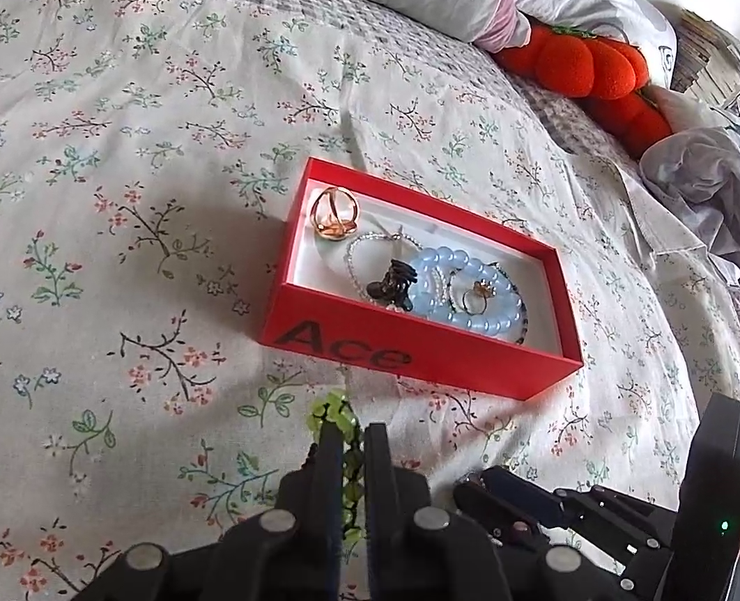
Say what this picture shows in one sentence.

A black gripper holds a string of green beads near an open red box of jewellery on a floral cloth.

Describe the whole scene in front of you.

An open red box holding bracelets, rings and a dark clip-like item sits on a pale cloth printed with small flowers. Black gripper jaws at the bottom are around a string of green beads, and another black mechanical part is at the lower right. Orange-red plush items and rumpled white fabric are in the background.

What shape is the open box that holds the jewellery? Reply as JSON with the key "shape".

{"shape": "rectangular"}

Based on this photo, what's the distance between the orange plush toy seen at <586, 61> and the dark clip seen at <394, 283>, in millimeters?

775

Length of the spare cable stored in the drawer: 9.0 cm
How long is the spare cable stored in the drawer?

The spare cable stored in the drawer is 9.0 cm long.

